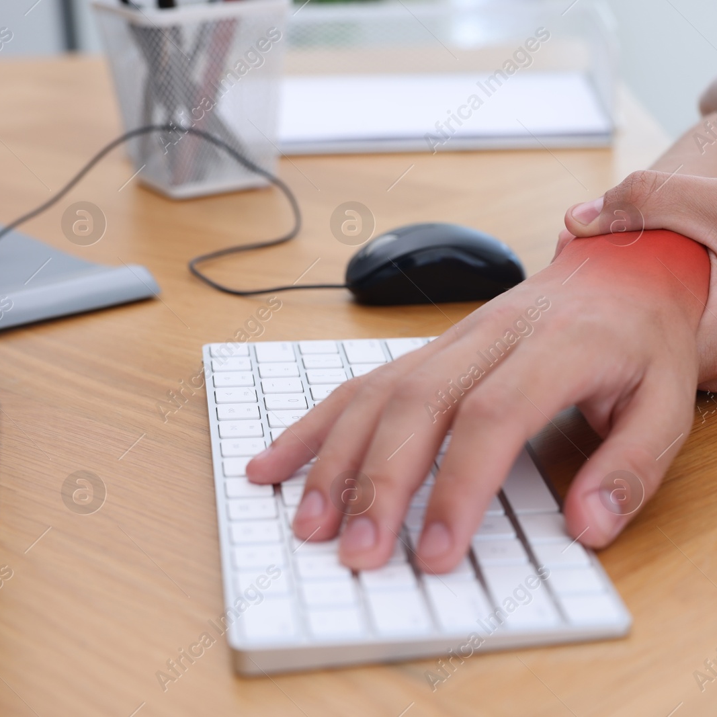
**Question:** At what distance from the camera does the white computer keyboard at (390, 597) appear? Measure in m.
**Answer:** 0.506 metres

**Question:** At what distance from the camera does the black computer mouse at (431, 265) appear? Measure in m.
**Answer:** 0.741 metres

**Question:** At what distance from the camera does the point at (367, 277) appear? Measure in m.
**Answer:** 0.742 metres

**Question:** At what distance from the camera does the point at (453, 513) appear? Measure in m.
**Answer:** 0.522 metres

